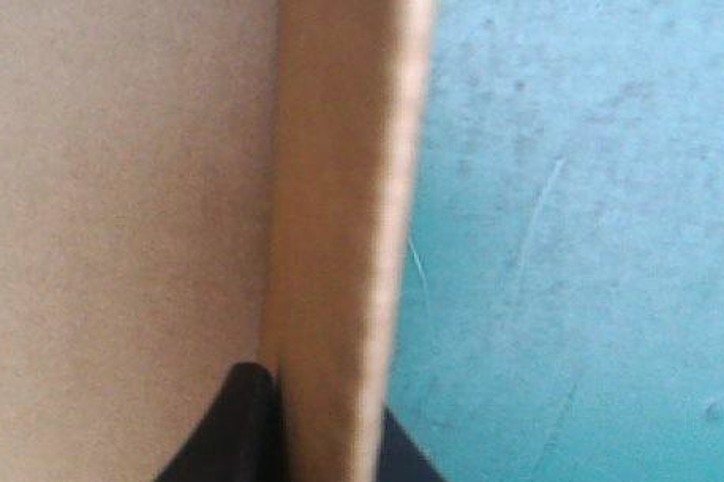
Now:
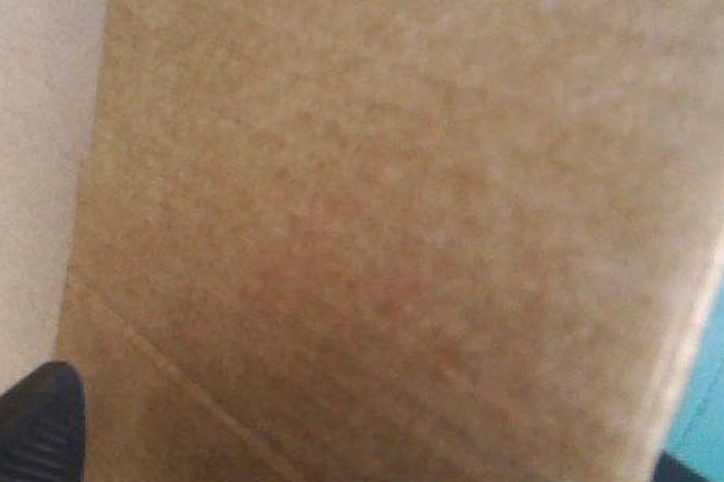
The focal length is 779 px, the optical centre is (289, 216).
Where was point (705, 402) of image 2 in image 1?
[555, 435]
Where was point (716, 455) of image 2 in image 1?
out of view
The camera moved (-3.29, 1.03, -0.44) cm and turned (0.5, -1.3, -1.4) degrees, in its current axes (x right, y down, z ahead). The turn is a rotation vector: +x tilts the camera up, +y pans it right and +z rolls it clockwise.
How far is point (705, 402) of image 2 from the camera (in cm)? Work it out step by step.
Same point in image 1: (555, 435)
Lens distortion: small
With the camera's turn undone = (555, 435) rotated by (-0.5, 1.3, 1.4) degrees = (570, 451)
Shift in x = 570 − 705 = -135 px
Pixels from centre = 570 − 289 = 281 px
Depth = (focal length × move right − pixels from centre × move ahead) / shift = (779 × (-3.29) − 281 × (-0.44)) / (-135) = (-2562.91 − (-123.64)) / (-135) = -2439.27 / (-135) = 18.1 cm
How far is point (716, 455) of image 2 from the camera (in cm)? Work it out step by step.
Same point in image 1: out of view, so can't triangulate
Depth by eye ≈ 18.7 cm
